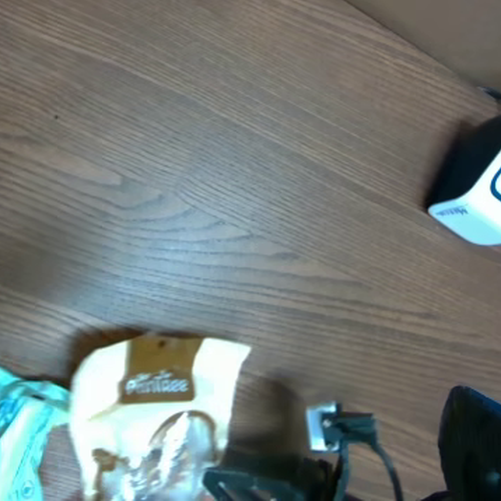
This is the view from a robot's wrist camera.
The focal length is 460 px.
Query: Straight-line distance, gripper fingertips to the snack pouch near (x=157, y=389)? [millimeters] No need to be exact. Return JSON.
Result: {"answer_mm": 308}
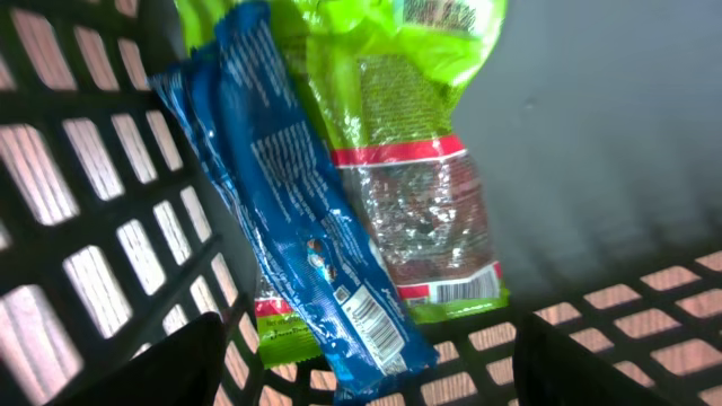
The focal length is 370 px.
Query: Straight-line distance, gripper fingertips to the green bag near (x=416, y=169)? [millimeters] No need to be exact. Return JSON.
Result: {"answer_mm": 96}
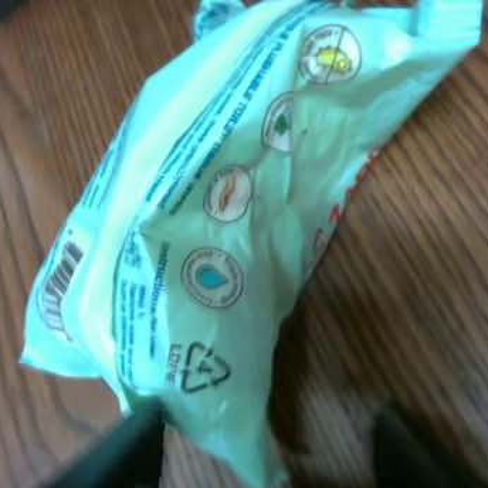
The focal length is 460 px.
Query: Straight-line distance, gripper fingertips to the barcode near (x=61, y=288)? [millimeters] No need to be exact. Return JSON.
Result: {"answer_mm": 51}
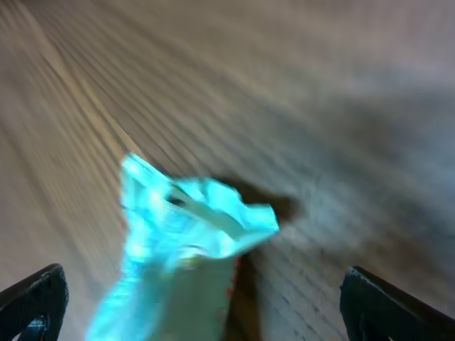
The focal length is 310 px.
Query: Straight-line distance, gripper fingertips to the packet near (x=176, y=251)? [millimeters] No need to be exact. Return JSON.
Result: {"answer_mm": 27}
